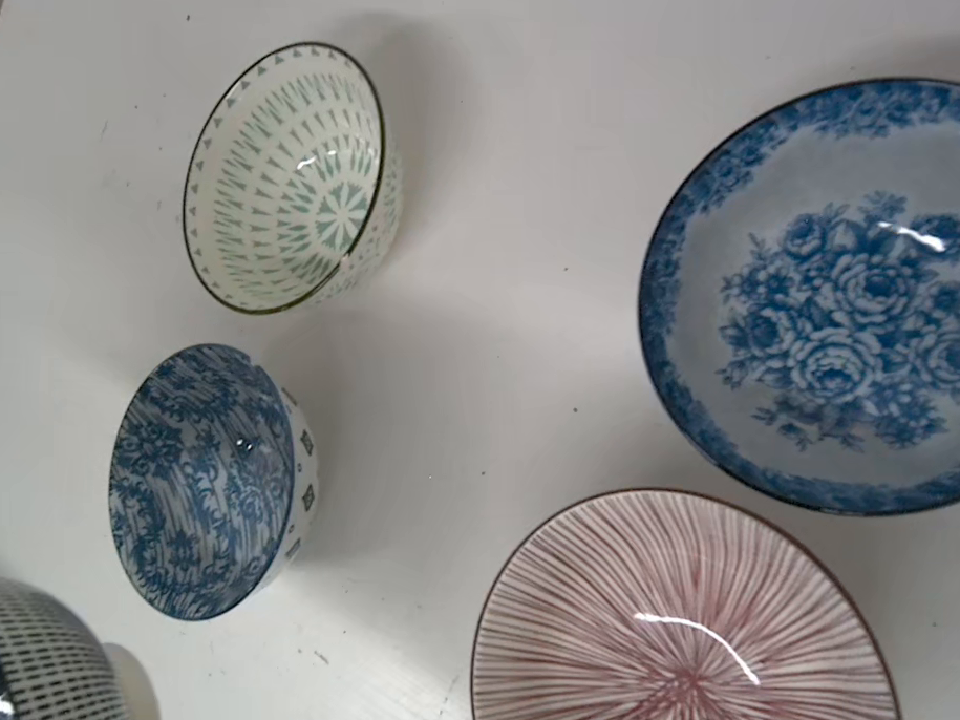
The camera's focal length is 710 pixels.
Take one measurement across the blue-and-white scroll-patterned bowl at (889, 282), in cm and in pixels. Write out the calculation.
True size ~ 11.5 cm
Edge pixels: (886, 80), (886, 513)
Size in the image = 513 - 80 = 433 px
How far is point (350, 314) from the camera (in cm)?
35.9
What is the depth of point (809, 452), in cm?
22.8
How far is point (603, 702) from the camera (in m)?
0.242
